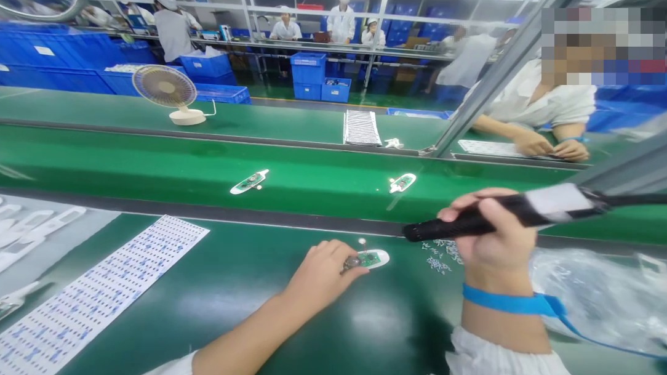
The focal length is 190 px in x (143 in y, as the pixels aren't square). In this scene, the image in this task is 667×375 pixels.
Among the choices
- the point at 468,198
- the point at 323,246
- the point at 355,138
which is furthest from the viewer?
the point at 355,138

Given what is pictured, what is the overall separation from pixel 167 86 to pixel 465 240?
0.91 metres

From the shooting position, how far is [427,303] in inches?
15.95

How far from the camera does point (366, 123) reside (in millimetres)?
718

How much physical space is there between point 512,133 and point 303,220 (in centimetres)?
83.7

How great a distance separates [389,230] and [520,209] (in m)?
0.25

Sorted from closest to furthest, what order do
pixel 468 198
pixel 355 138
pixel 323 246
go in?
1. pixel 468 198
2. pixel 323 246
3. pixel 355 138

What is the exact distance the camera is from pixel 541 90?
0.71m

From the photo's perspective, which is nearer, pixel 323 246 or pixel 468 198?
pixel 468 198

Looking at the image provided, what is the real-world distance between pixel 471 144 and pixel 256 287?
847 mm

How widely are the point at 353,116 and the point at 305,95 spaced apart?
264.2 cm

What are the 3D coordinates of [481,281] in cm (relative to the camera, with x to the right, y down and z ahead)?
(16.6, 13.8, 22.6)

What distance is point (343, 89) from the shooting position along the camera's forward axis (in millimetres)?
2644

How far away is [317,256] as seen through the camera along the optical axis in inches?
12.06

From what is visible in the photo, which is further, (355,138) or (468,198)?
(355,138)

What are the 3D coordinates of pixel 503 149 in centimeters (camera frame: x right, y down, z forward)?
(61.2, -18.3, 67.5)

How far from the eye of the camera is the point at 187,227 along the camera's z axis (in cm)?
38.8

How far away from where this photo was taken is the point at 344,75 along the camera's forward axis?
152.08 inches

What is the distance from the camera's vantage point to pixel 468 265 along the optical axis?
0.24m

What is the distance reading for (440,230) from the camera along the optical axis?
267 millimetres

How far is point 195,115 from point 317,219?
2.369 ft

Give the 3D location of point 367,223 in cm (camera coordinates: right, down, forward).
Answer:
(6.9, 9.8, 40.6)
